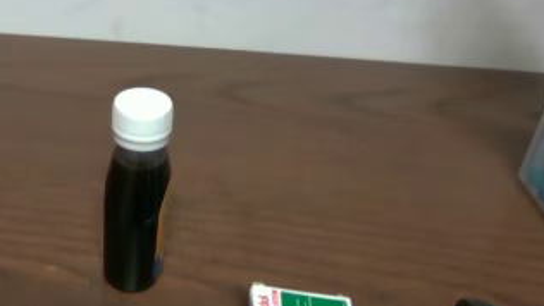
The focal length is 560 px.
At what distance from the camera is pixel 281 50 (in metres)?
0.63

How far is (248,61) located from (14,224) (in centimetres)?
33.4

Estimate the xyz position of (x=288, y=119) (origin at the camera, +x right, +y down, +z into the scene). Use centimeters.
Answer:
(1.2, -3.0, 51.2)

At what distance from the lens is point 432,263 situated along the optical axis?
38.2cm

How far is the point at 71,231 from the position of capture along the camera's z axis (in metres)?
0.34

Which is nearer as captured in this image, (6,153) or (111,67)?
(6,153)

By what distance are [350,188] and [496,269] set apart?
0.11 meters

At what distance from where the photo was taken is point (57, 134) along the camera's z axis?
0.43m

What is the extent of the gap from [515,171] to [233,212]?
9.80 inches

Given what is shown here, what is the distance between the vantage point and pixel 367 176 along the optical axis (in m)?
0.46

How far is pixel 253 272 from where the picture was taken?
0.34 metres

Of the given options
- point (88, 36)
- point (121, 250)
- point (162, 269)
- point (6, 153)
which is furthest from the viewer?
point (88, 36)

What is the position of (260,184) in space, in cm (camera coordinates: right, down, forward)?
(-1.0, 2.3, 42.2)

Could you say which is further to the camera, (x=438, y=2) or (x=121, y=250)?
(x=438, y=2)

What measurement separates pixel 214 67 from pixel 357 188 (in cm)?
21.7

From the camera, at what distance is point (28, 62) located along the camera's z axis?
20.83 inches

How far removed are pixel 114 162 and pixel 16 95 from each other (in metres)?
0.26

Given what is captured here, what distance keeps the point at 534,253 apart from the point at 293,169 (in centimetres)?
16.9

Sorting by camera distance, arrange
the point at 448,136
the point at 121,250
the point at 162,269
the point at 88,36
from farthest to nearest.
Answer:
1. the point at 88,36
2. the point at 448,136
3. the point at 162,269
4. the point at 121,250

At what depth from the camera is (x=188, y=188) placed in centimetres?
40.3

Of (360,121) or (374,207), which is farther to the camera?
(360,121)

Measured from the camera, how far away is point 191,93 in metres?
0.52

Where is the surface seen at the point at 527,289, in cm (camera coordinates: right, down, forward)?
(15.2, 8.3, 37.6)
